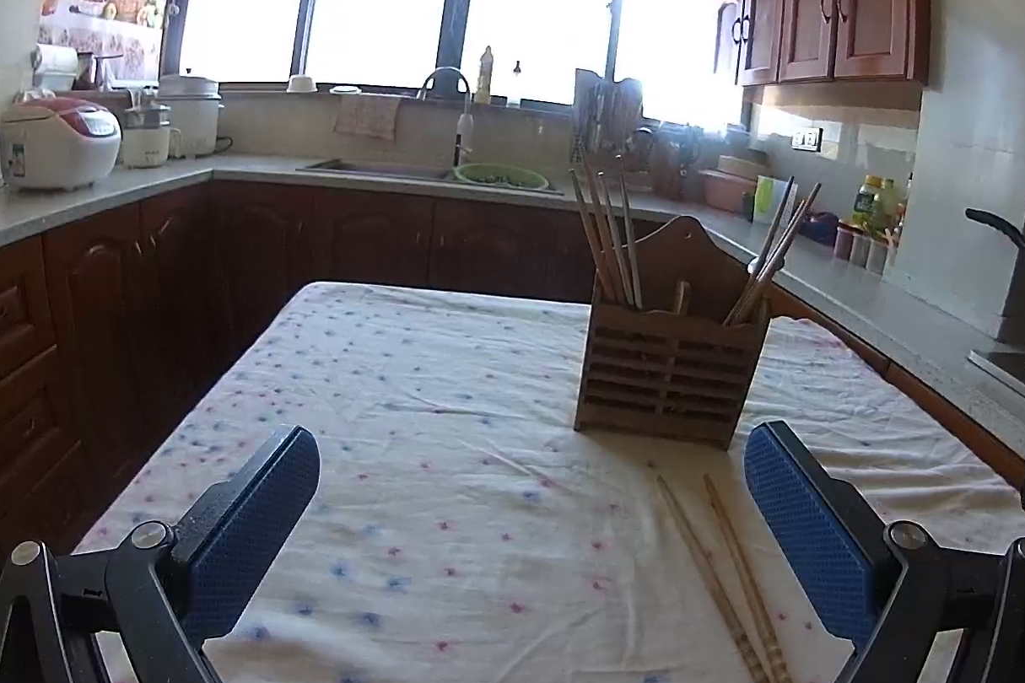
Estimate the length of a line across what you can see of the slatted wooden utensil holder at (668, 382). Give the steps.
Actual size: about 19.1 cm
Edge pixels: (662, 435), (692, 218)
Size in pixels = sqrt((692 - 662)^2 + (435 - 218)^2) = 219 px
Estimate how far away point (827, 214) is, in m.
1.396
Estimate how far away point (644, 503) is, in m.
0.341
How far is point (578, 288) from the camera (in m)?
1.533
